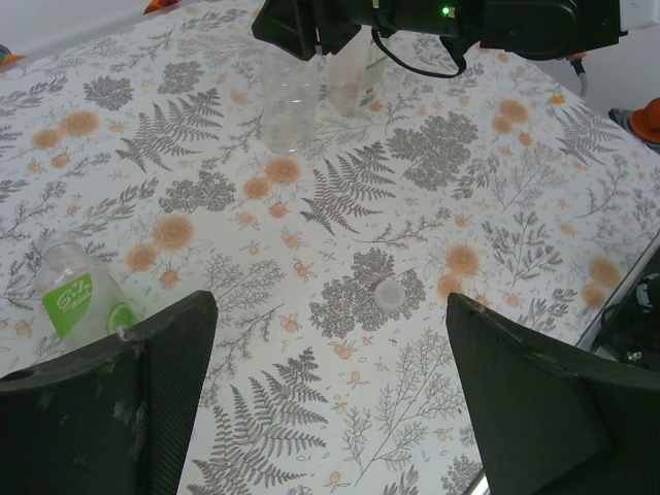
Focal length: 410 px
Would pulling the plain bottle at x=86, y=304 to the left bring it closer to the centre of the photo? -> No
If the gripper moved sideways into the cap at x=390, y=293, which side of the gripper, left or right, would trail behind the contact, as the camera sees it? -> Left
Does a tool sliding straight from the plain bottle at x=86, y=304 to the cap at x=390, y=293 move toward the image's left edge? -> No
